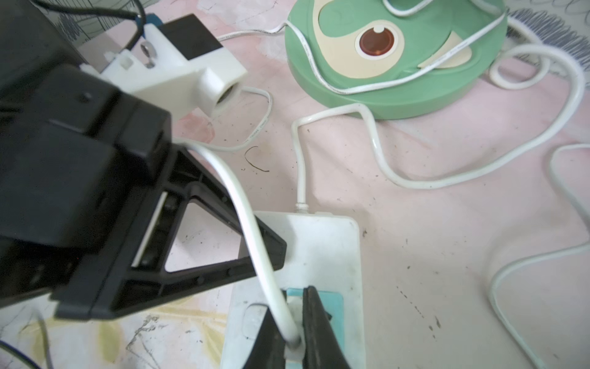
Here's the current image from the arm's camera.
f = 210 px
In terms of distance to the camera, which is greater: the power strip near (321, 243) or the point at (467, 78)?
the point at (467, 78)

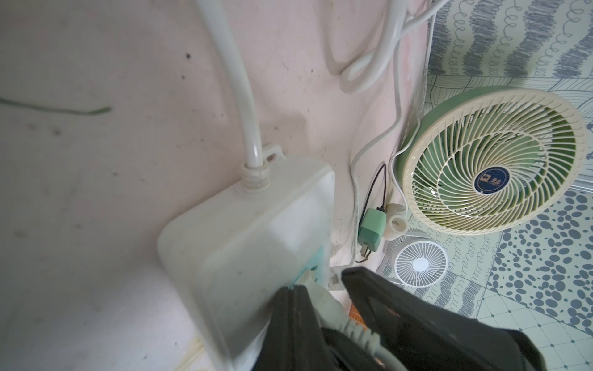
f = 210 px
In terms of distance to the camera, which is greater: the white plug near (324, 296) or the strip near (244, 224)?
the white plug

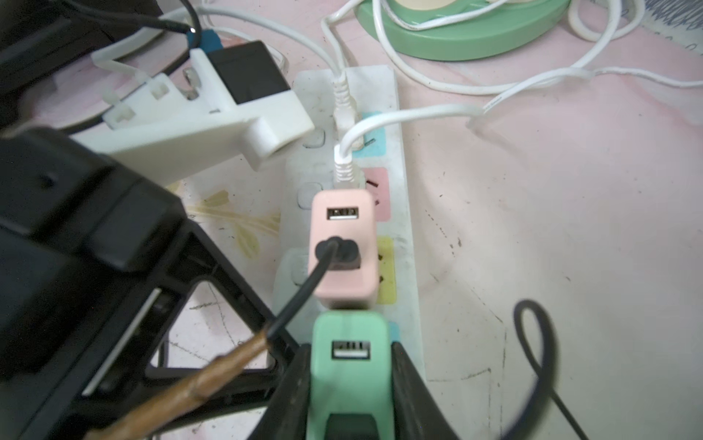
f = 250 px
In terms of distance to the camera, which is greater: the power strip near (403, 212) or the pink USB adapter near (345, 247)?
the power strip

